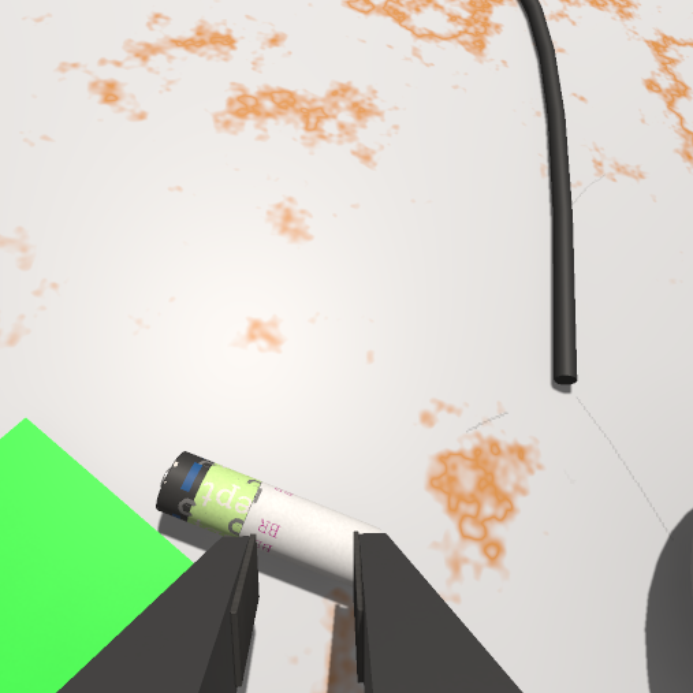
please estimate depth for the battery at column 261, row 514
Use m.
0.121 m

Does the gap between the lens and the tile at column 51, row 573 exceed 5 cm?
Yes

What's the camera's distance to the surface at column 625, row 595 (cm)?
14.3 cm

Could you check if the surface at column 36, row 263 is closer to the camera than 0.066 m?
No

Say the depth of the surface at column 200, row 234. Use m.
0.166 m

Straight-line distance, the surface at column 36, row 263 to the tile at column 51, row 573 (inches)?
3.2 in

